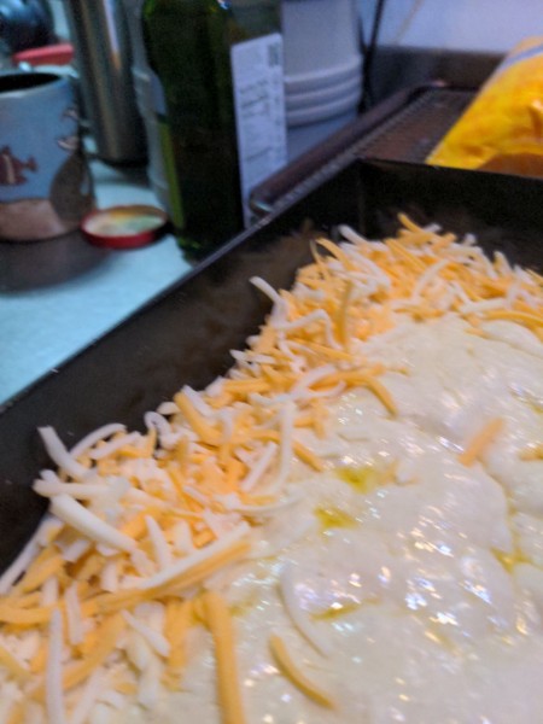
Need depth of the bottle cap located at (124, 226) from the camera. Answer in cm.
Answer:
60.8 centimeters
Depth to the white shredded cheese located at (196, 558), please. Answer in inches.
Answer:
13.3 inches
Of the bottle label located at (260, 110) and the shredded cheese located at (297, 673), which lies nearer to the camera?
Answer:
the shredded cheese
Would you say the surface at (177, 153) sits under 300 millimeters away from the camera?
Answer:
no
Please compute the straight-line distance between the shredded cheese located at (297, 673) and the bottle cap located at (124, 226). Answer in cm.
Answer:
34.7 centimeters
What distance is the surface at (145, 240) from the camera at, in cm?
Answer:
59.1 centimeters
